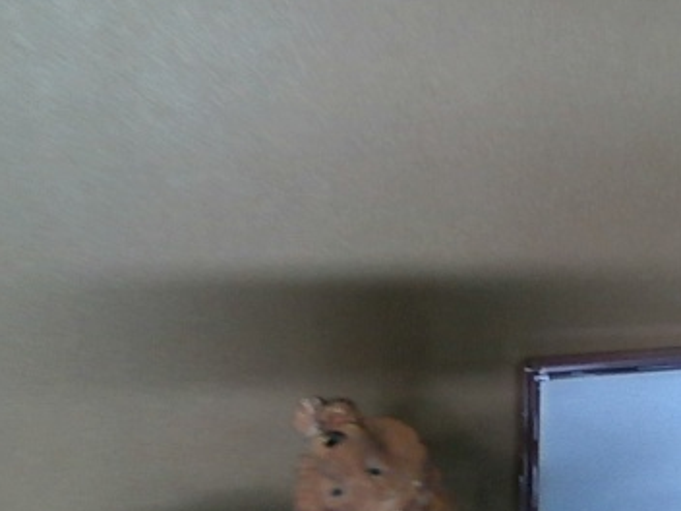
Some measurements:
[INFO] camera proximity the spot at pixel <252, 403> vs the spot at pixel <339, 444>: the spot at pixel <339, 444>
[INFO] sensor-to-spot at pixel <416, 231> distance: 21 cm
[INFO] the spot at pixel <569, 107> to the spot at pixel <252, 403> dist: 12 cm
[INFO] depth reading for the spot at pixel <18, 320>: 20 cm
